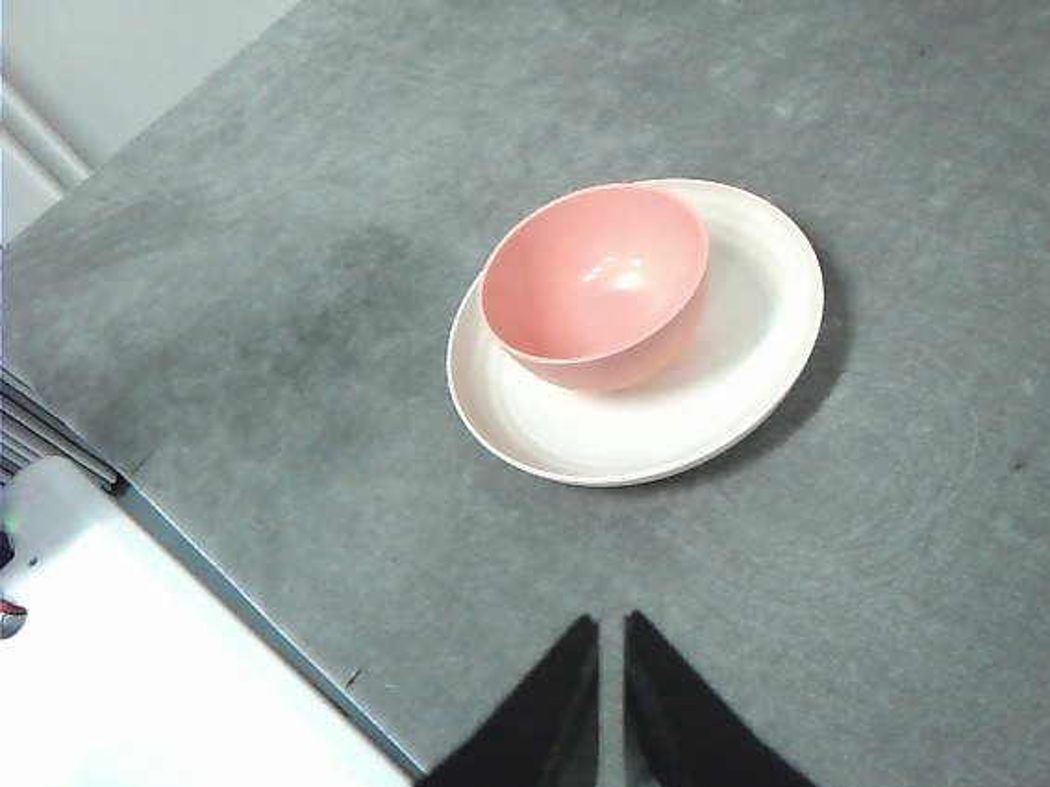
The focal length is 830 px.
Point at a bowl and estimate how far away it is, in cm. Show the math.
Pixel: (595, 286)
Endpoints: (480, 287), (704, 287)
Size in the image = 704 - 480 = 224 px
Real size ≈ 11.6 cm
Distance = focal length · real size / size in the image = 830 · 11.6 / 224 = 43.0 cm
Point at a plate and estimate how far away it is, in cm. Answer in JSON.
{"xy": [643, 434], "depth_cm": 41.0}
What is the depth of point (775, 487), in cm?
38.2
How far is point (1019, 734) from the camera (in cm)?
30.6
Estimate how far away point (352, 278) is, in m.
0.542
